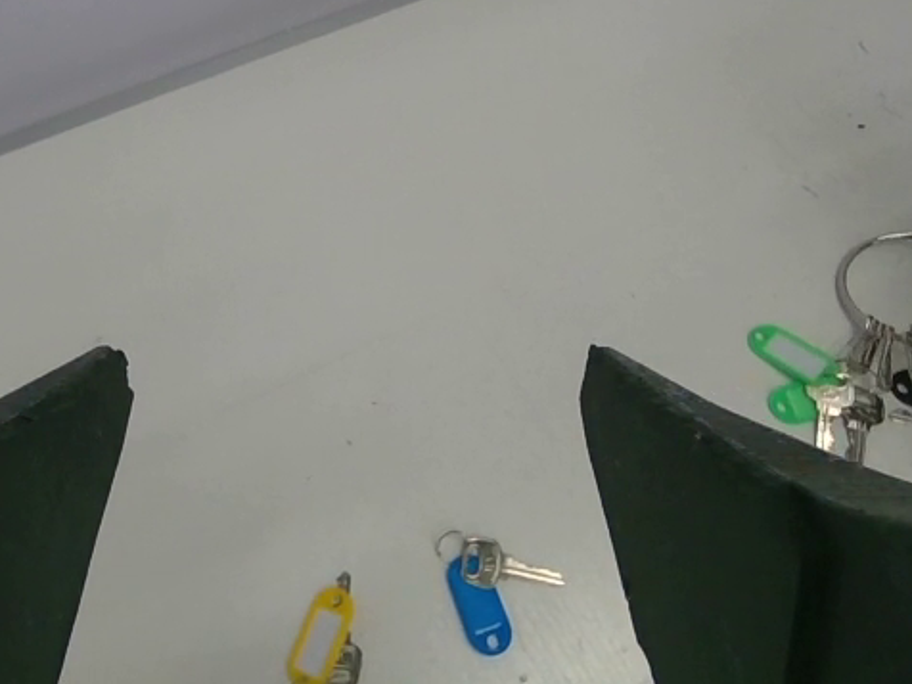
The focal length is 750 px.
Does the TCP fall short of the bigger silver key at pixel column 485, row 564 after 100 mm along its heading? No.
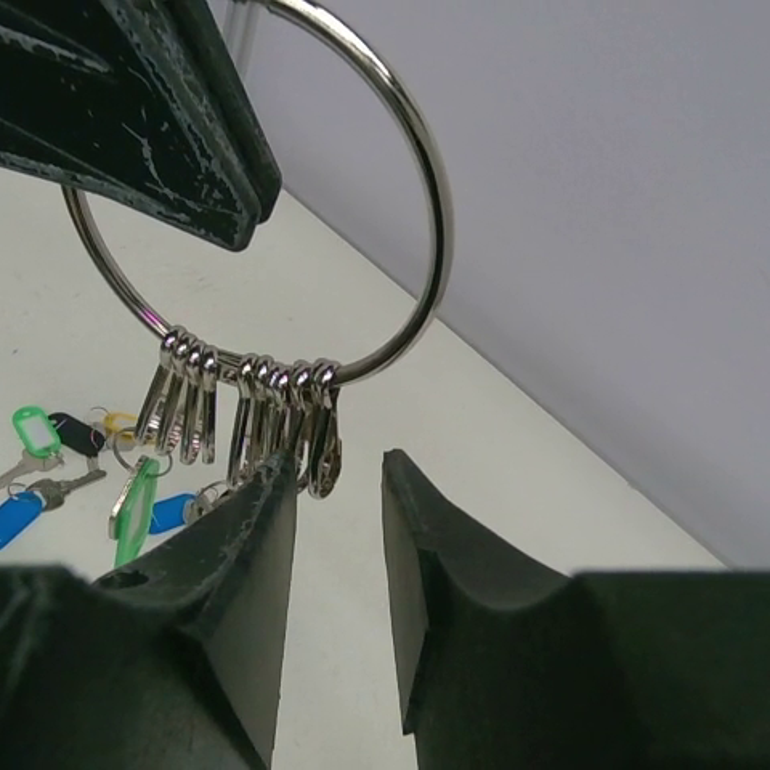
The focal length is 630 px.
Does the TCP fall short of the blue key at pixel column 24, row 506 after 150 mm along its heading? No.
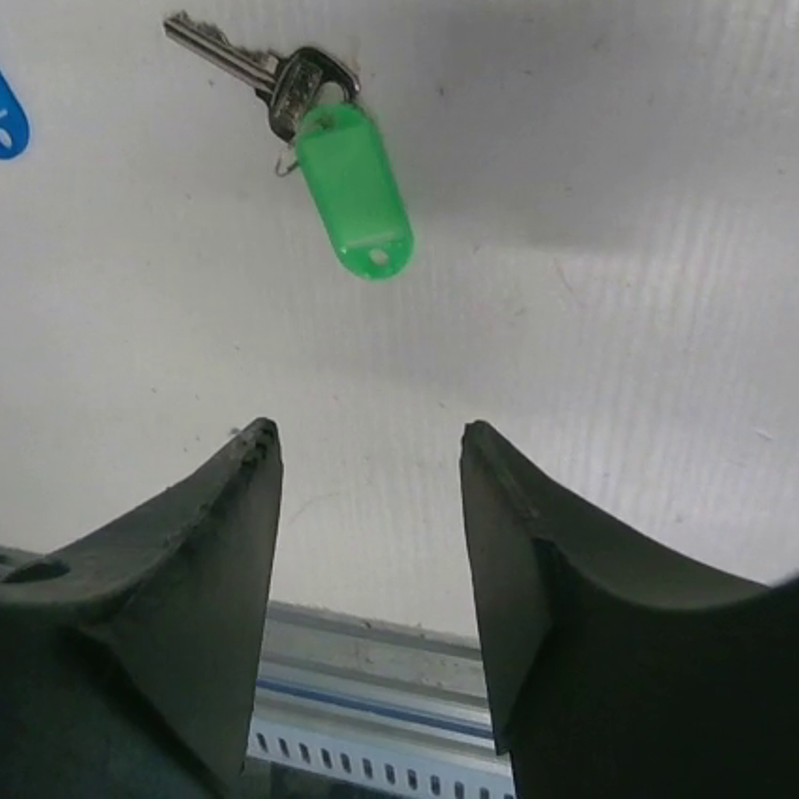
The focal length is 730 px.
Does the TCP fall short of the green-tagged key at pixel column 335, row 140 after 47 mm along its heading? Yes.
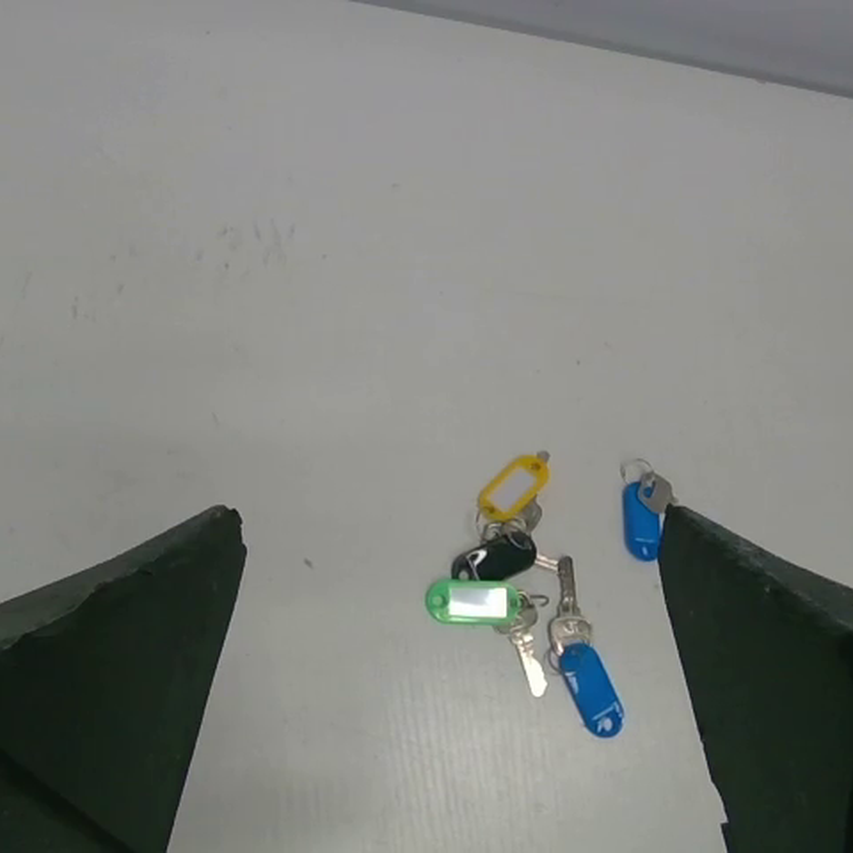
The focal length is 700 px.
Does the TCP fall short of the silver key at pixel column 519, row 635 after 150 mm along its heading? No.
